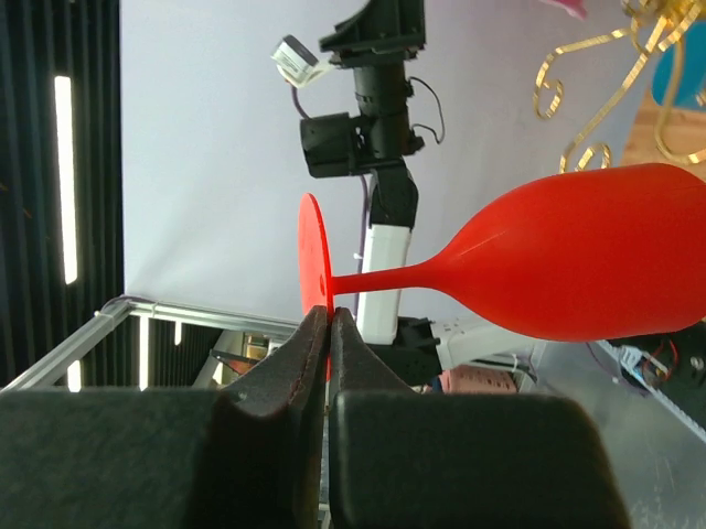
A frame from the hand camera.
Which is at less depth: point column 677, row 118 or point column 669, row 214? The nearer one is point column 669, row 214.
delta depth point column 53, row 122 vs point column 20, row 493? Close to 87.6 inches.
From where this photo was taken, how far away is point column 66, row 181? Around 93.8 inches.
What's the distance to point column 105, row 17 from the camera position? It's 101.3 inches away.
For this image, determine the depth of point column 184, row 128. Maybe 32.4 inches.
What's the straight distance from point column 20, row 493 over to point column 105, row 17? About 129.7 inches, straight-line.
